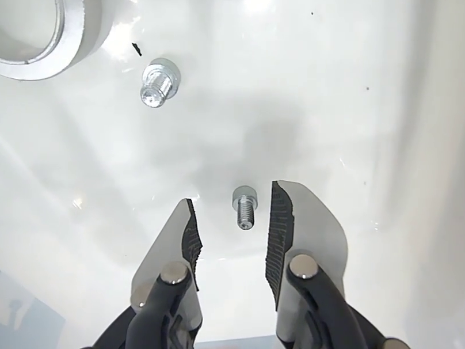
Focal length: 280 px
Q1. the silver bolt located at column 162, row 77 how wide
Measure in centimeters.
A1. About 1.3 centimeters

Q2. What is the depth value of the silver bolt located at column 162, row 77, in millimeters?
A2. About 95 millimeters

